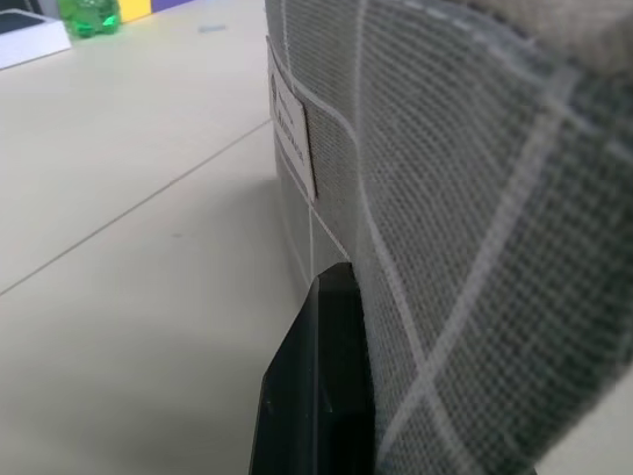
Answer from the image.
Question: Find how much deeper the spot at column 257, row 214 is than the spot at column 282, row 273 in this image.
[A] 4.8 centimeters [B] 3.3 centimeters
Answer: [B] 3.3 centimeters

Question: Which is closest to the camera between the spot at column 333, row 177 and the spot at column 616, row 72?
[A] the spot at column 333, row 177 [B] the spot at column 616, row 72
Answer: [B] the spot at column 616, row 72

Question: Is the spot at column 223, row 173 nearer to the point the photo was taken from than the spot at column 369, row 323?
[A] Yes [B] No
Answer: [B] No

Question: Guess how far the spot at column 397, row 294 is from the lens.
[A] 2.9 centimeters [B] 5.8 centimeters [C] 0.7 centimeters [D] 1.5 centimeters
Answer: [B] 5.8 centimeters

Question: Distance, the spot at column 397, row 294 to the spot at column 616, row 72?
[A] 5.4 centimeters [B] 3.3 centimeters
Answer: [B] 3.3 centimeters

